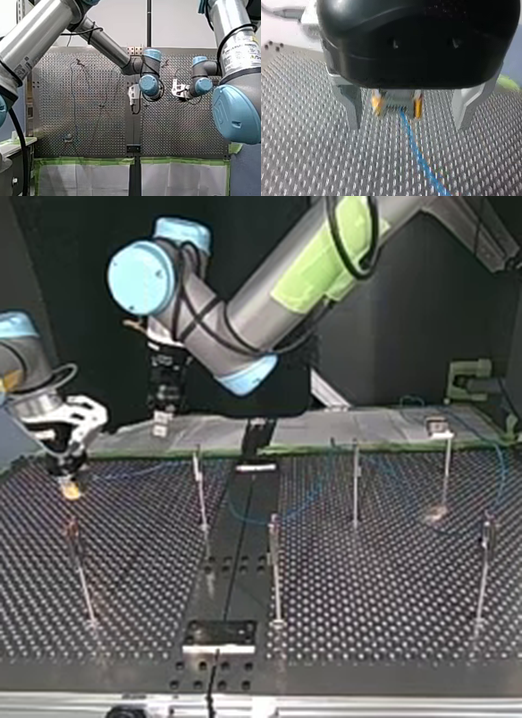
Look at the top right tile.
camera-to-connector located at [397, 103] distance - 373 mm
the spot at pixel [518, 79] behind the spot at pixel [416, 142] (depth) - 420 mm
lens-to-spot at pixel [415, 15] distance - 74 mm
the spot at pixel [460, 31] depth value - 79 mm
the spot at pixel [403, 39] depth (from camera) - 80 mm
